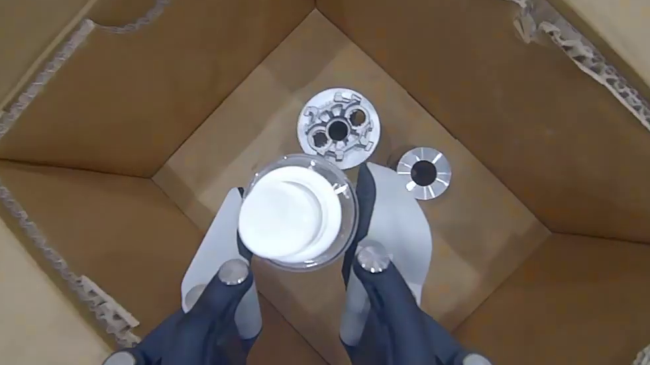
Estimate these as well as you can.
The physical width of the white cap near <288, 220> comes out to 30mm.
